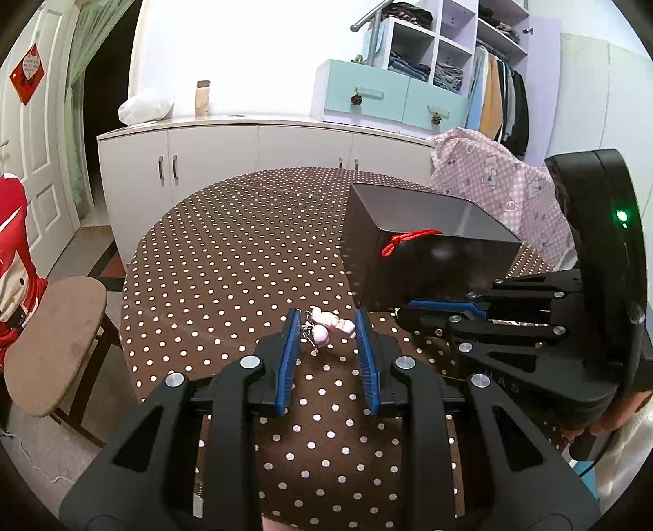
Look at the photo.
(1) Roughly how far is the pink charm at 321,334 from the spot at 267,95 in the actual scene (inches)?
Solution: roughly 54.4 in
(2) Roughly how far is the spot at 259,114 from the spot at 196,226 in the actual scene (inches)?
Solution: roughly 47.3 in
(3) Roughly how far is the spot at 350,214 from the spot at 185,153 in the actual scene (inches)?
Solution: roughly 36.1 in
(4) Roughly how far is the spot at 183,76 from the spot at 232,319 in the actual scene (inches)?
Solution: roughly 58.2 in
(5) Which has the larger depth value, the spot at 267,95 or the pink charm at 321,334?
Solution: Farther: the spot at 267,95
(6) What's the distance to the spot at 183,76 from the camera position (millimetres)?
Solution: Close to 959 mm.
